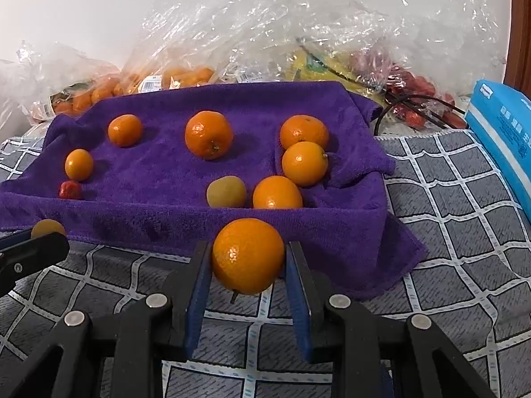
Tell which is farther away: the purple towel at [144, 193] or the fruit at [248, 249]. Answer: purple towel
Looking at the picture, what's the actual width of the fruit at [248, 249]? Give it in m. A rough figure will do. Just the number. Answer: 0.03
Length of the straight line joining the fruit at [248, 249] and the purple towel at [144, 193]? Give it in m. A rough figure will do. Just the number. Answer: 0.15
